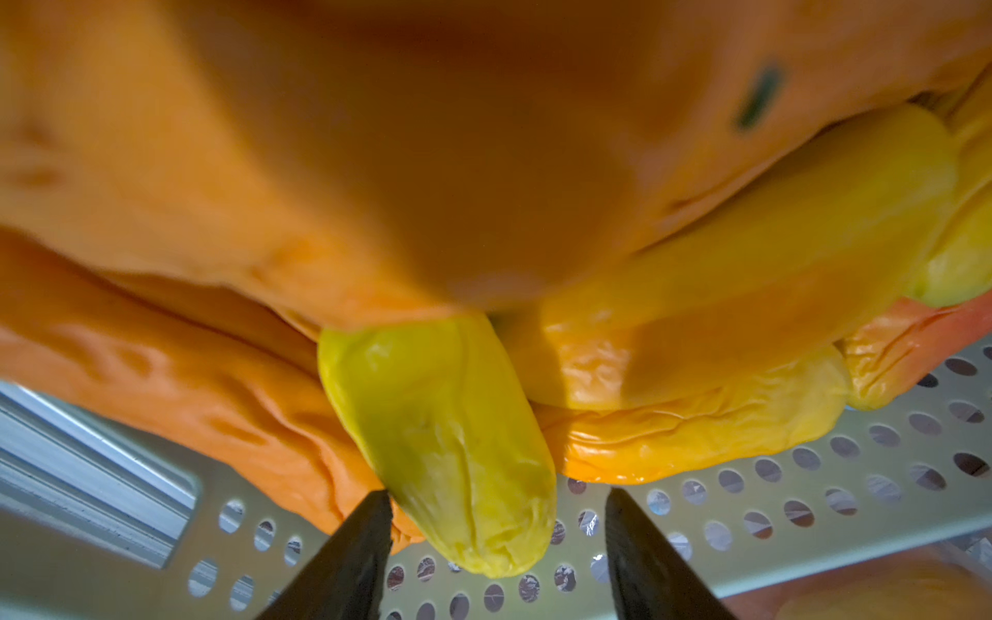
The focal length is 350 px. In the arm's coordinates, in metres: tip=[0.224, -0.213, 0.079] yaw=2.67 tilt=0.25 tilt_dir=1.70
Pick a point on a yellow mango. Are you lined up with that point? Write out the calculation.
Yellow mango: at (421, 386)
Spot straight below the gripper: (494, 505)
Offset right in the image ≈ -0.015 m
Offset up in the image ≈ 0.038 m
Image right, in the arm's axes = (cos(yaw), sin(yaw)) = (cos(2.67), sin(2.67)) = (-0.891, 0.454)
Image up, in the arm's axes = (-sin(yaw), cos(yaw)) = (-0.454, -0.891)
Move = offset right · image right + offset up · image up = -0.015 · (-0.891, 0.454) + 0.038 · (-0.454, -0.891) = (-0.004, -0.041) m
New position = tip + move = (0.224, -0.213) + (-0.004, -0.041) = (0.220, -0.254) m
Distance to move = √((-0.004)² + (-0.041)²) = 0.041 m
Lined up (within 0.02 m)? 0.041 ≥ 0.02, so no
